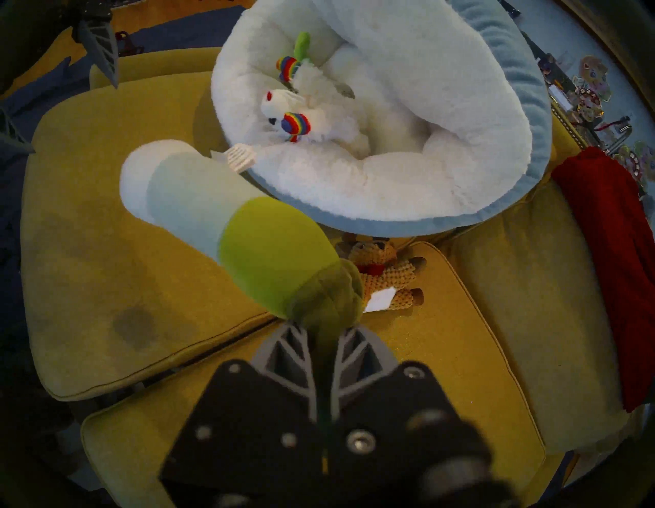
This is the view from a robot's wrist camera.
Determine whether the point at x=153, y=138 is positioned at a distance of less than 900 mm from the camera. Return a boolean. True
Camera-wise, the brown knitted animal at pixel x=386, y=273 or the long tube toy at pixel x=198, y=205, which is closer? The long tube toy
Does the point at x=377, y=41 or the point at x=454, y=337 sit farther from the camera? The point at x=454, y=337
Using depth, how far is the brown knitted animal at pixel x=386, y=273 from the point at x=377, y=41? 283 mm
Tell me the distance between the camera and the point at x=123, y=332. 268 mm
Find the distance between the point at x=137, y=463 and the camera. 224 mm
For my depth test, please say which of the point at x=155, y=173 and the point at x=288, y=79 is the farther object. The point at x=288, y=79
